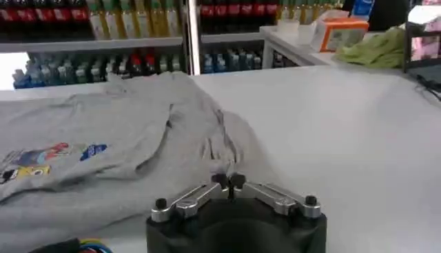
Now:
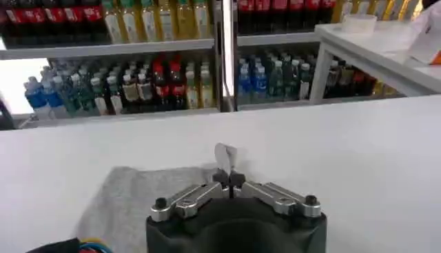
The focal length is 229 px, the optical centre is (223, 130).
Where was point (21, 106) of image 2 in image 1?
hidden
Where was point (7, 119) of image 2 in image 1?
out of view
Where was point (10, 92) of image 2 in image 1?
out of view
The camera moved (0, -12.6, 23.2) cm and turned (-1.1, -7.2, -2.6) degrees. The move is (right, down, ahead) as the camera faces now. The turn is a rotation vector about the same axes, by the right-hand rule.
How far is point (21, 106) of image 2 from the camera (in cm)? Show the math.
Match in image 1: hidden, so can't triangulate
Depth by eye ≈ 107.1 cm
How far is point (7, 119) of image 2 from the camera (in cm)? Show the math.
Match in image 1: out of view, so can't triangulate
Depth by eye ≈ 100.1 cm
